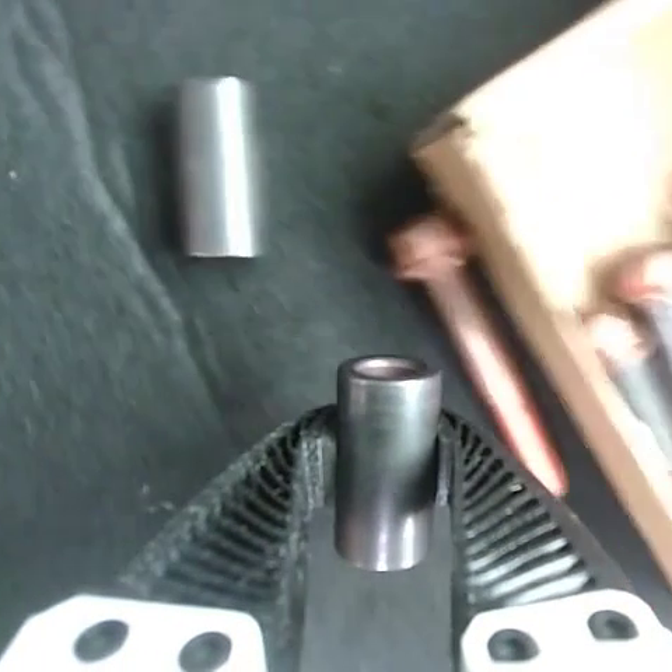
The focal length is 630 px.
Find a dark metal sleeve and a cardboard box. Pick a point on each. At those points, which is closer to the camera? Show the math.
Dark metal sleeve: pixel (391, 395), depth ≈ 11.6 cm
Cardboard box: pixel (559, 160), depth ≈ 18.9 cm
Depths: 11.6 < 18.9
Closer to the camera: dark metal sleeve
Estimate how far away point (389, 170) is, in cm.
18.0
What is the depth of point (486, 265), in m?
0.18
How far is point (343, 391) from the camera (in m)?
0.12
